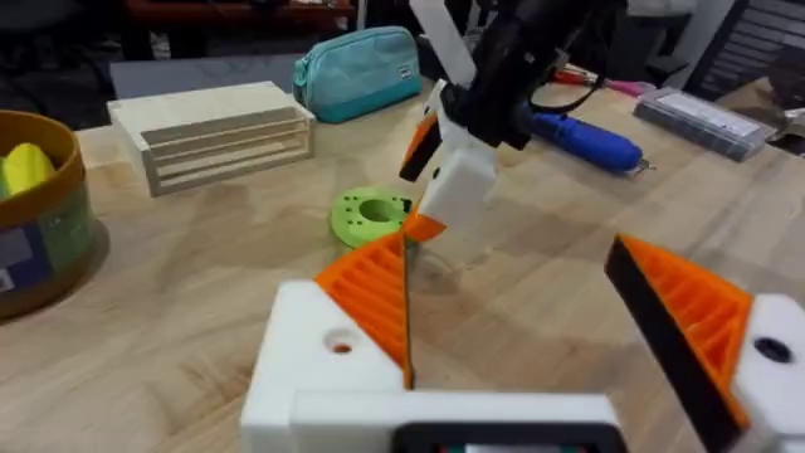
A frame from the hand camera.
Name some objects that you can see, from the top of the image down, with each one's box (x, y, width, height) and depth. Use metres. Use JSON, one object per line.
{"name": "teal pencil case", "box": [293, 26, 128, 97], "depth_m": 0.626}
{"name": "wooden box", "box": [107, 82, 207, 114], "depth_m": 0.459}
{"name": "blue screwdriver", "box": [521, 108, 131, 66], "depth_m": 0.608}
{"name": "brown round container", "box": [0, 111, 94, 207], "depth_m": 0.299}
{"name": "yellow object", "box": [3, 143, 52, 52], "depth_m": 0.322}
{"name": "green plastic disc", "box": [331, 187, 80, 61], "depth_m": 0.437}

